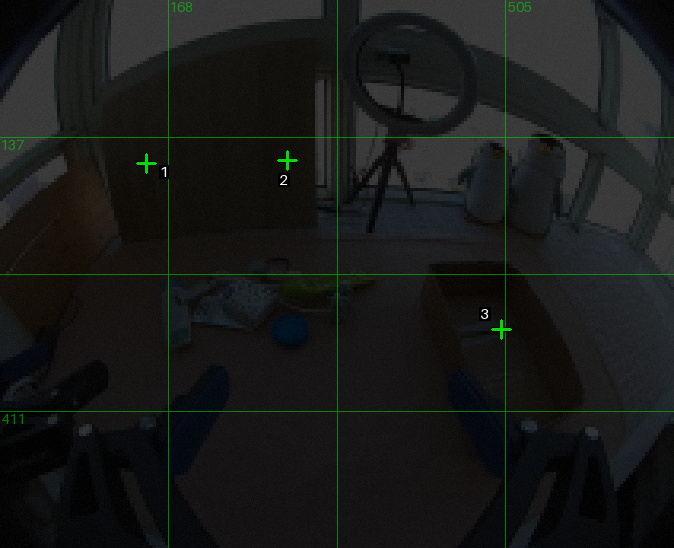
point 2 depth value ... 460 mm
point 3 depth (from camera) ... 343 mm
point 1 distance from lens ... 424 mm
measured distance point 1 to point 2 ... 348 mm
